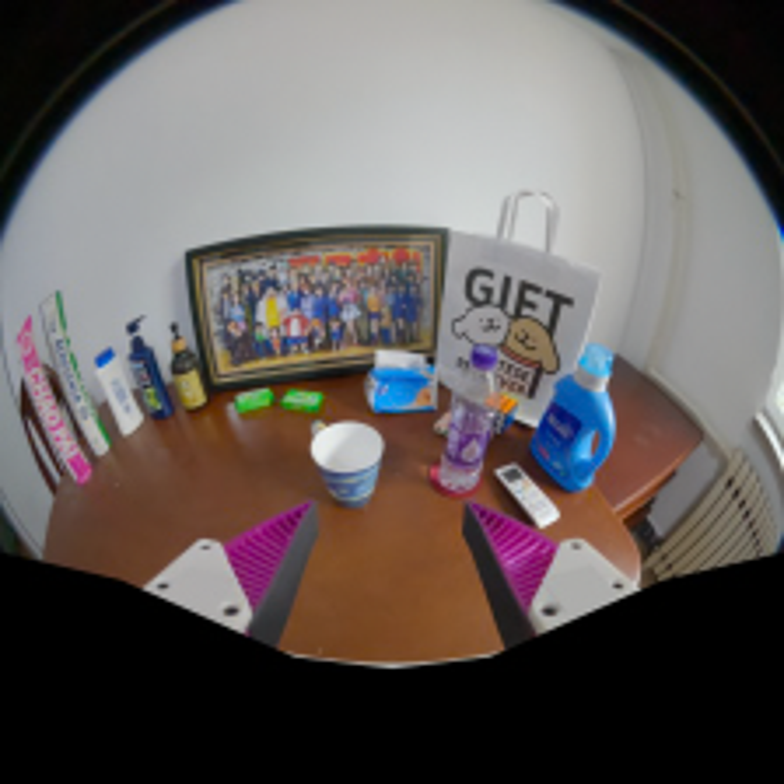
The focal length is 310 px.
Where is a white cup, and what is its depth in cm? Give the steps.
Position in the image: (348, 460)
Edges: (348, 421), (348, 505)
Size in pixels = 505 - 421 = 84 px
True size ≈ 12.0 cm
Distance = focal length · true size / size in pixels = 310 · 12.0 / 84 = 44.3 cm
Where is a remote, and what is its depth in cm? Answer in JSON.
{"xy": [526, 495], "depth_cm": 43.5}
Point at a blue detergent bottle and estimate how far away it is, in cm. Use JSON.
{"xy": [582, 414], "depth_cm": 40.1}
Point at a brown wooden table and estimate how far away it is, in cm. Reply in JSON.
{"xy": [386, 579], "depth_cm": 34.1}
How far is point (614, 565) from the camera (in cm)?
31.9
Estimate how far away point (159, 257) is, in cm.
50.8
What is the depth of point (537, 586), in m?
0.07
